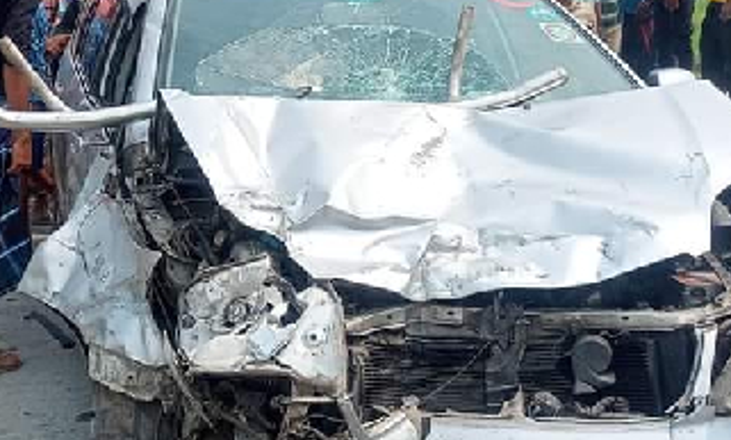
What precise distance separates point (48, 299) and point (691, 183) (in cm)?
176

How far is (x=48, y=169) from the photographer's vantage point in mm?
7209

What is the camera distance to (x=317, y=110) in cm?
462

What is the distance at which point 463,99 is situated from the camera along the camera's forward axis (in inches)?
203

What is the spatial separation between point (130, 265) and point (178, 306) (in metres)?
0.27

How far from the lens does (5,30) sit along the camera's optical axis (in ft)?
19.7

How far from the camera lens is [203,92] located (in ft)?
16.5

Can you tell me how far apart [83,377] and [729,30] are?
6.07 meters

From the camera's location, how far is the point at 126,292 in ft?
13.3

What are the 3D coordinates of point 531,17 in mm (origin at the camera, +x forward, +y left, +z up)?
(5731, -585, 718)

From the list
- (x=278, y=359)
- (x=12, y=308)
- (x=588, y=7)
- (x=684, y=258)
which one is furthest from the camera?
(x=588, y=7)

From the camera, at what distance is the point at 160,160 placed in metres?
4.53

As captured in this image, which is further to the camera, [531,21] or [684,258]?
[531,21]

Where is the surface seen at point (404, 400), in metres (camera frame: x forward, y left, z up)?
(3.79, -0.09, -0.43)

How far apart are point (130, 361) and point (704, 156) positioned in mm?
1725

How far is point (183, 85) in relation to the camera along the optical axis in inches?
199

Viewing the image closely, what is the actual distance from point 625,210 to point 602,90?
49.7 inches

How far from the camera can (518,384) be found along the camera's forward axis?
3886mm

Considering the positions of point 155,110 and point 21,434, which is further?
point 21,434

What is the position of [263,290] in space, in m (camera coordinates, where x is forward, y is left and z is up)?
(3.78, 0.24, -0.17)

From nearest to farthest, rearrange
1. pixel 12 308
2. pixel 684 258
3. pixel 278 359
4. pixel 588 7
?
pixel 278 359, pixel 684 258, pixel 12 308, pixel 588 7

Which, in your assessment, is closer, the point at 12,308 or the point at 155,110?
the point at 155,110

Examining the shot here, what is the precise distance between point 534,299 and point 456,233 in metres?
0.27
